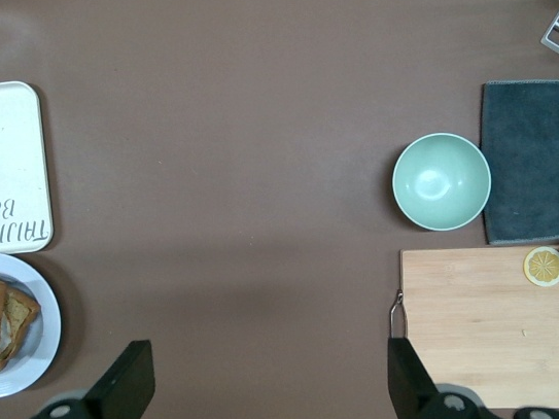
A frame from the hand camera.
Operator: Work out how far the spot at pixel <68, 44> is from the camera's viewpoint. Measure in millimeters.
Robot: Roughly 627 mm.
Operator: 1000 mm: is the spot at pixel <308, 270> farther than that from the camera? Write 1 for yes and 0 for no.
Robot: 0
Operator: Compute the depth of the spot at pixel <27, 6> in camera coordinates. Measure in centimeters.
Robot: Roughly 63.1 cm.
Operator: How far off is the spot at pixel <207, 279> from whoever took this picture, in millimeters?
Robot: Roughly 619 mm.
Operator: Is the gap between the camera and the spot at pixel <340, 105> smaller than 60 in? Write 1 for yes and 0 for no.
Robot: 1
